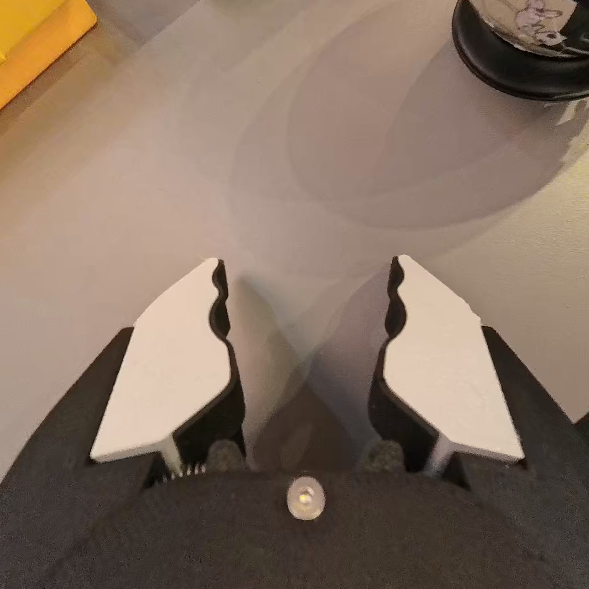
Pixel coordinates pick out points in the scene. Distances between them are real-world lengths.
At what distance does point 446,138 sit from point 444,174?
19mm

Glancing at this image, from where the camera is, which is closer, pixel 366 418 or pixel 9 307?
pixel 366 418

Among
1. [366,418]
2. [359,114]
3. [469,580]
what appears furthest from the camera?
[359,114]

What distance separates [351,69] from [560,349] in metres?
0.17

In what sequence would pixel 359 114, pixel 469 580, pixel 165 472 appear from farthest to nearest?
pixel 359 114
pixel 165 472
pixel 469 580

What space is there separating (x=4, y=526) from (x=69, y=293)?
14.1cm

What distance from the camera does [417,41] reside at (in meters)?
0.15

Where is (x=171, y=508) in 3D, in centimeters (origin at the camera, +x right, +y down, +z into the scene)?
(-1.9, 3.3, 5.0)

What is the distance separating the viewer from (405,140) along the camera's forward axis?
0.487ft

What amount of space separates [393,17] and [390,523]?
0.22 metres

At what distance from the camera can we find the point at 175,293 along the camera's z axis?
103mm

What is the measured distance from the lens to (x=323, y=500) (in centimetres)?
5.0

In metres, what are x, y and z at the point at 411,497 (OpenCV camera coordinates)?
(0.019, 0.032, 0.049)

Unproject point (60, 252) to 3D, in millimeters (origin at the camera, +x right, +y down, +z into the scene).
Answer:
(-126, -24, 174)

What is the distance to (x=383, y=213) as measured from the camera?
14.5cm

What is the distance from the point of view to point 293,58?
0.549 feet

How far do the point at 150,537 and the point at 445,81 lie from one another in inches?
7.92

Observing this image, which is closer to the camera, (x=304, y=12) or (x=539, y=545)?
(x=539, y=545)

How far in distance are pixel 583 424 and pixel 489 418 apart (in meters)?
0.14

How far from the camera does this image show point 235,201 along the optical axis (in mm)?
160

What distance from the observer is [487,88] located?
14.5cm

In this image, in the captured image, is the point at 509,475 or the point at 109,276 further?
the point at 109,276

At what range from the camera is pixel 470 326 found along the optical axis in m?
0.09
